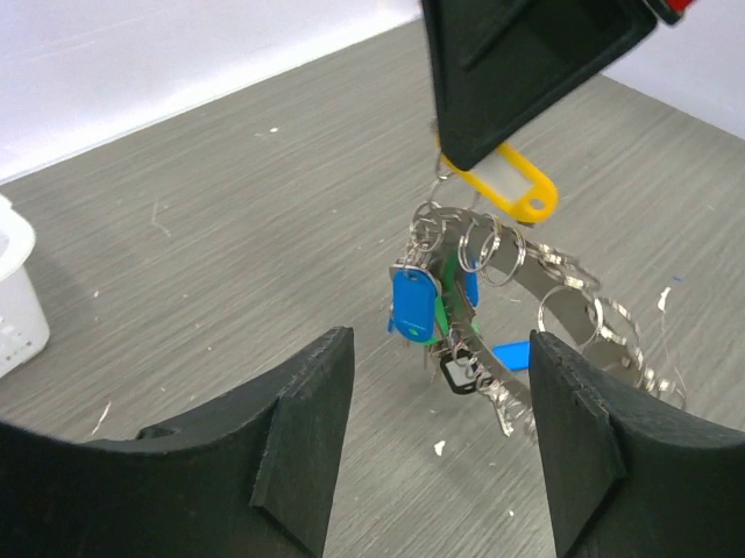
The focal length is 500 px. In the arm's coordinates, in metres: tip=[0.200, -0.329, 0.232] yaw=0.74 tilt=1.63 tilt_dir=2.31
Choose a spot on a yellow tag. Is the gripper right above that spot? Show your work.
Yellow tag: at (505, 177)
Spot straight below the gripper: (434, 550)
Offset right in the image ≈ 0.022 m
Offset up in the image ≈ 0.056 m
Image right, in the arm's axes = (cos(yaw), sin(yaw)) = (cos(0.74), sin(0.74)) = (0.738, 0.674)
Image up, in the arm's axes = (-sin(yaw), cos(yaw)) = (-0.674, 0.738)
Move = offset right × image right + offset up × image up = 0.022 × (0.738, 0.674) + 0.056 × (-0.674, 0.738) = (-0.022, 0.056) m
Goal = tip + move = (0.200, -0.329) + (-0.022, 0.056) = (0.178, -0.273) m
Length of the move = √((-0.022)² + 0.056²) = 0.060 m
Lined up (within 0.02 m)? 0.060 ≥ 0.02, so no
